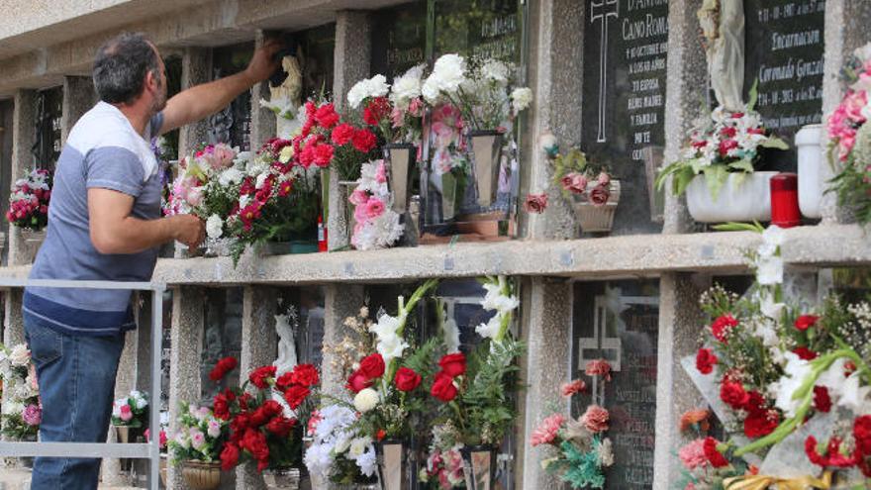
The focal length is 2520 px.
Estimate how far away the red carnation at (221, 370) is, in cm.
1169.9
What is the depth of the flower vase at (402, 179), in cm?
979.7
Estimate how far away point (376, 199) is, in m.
10.028
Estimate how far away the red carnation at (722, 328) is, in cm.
732.6
